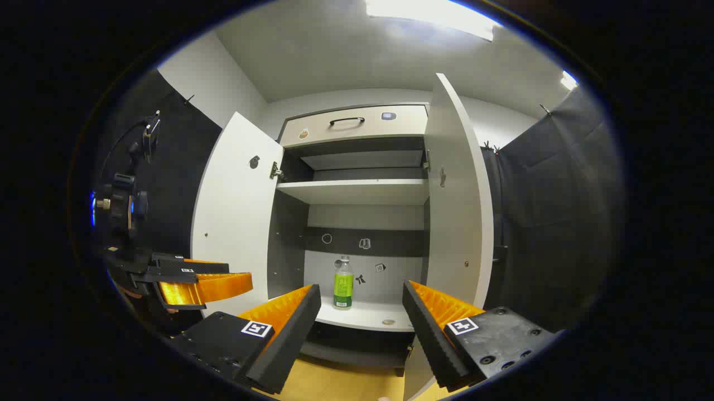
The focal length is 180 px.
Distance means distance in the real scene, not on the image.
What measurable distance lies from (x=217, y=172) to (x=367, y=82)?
80.03 inches

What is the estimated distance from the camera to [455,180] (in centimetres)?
23.1

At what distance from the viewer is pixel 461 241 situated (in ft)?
0.653

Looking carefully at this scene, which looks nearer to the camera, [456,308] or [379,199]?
[456,308]

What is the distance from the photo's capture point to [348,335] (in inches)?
22.87

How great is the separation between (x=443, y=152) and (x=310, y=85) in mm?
2131

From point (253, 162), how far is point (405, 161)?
53.1 centimetres

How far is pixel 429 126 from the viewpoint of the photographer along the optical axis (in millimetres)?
378

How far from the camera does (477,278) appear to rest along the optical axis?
136mm

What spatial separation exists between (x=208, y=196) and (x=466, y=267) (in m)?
0.469

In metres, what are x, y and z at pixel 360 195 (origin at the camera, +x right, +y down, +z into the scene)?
(0.009, -0.034, 0.587)

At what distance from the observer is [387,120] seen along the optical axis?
1.623ft

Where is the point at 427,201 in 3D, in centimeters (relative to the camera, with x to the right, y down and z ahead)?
(23.5, -1.1, 57.3)

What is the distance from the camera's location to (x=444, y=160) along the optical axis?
27.9 centimetres

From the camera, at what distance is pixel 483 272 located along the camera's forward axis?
0.438 ft

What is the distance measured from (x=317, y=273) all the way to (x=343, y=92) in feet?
6.922

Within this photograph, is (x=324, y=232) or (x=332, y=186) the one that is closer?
(x=332, y=186)

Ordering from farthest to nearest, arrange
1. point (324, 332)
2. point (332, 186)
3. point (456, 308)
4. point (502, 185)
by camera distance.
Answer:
1. point (502, 185)
2. point (324, 332)
3. point (332, 186)
4. point (456, 308)

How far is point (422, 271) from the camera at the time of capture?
1.873 ft

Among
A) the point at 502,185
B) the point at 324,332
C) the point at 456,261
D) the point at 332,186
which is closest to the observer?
the point at 456,261

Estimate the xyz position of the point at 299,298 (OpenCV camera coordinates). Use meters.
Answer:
(-0.044, 0.081, 0.114)

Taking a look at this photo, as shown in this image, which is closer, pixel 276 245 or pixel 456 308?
pixel 456 308

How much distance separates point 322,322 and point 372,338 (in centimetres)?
35.3
